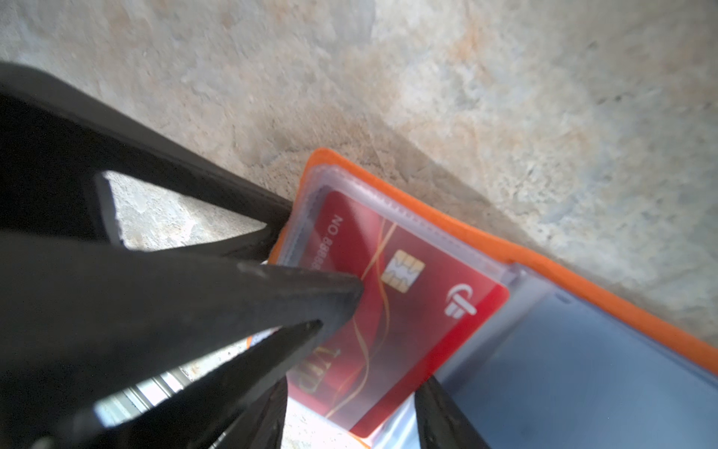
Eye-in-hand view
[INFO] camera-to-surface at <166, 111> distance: 115 mm
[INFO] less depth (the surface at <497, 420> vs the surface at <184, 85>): the surface at <497, 420>
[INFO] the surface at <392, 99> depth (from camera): 81 mm
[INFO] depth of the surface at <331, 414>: 100 mm
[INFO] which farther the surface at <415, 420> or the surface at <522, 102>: the surface at <415, 420>
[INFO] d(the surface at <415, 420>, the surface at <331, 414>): 32 mm
